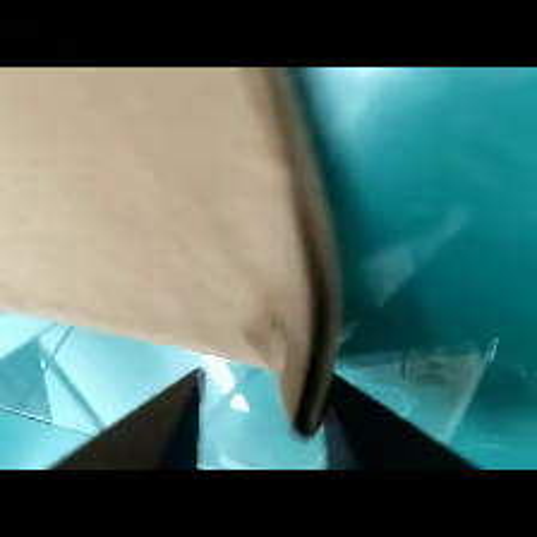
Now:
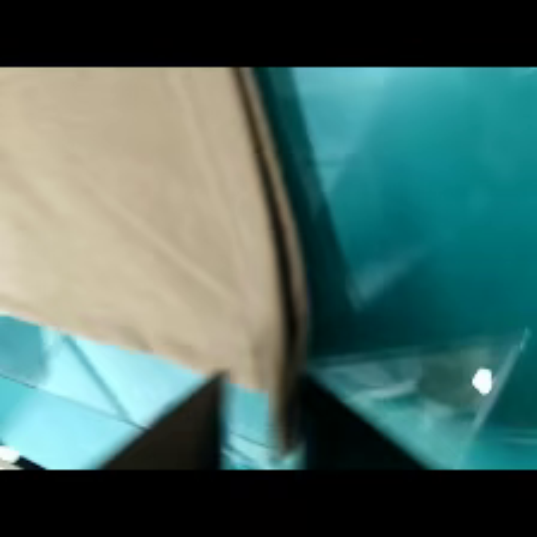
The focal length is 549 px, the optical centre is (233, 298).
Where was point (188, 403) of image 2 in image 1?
on the gripper
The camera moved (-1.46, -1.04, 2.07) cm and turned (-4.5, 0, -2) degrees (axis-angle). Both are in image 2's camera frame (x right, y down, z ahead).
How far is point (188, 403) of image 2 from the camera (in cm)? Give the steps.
Same point in image 1: it moves with the camera, so can't triangulate
Depth by eye ≈ 13.6 cm
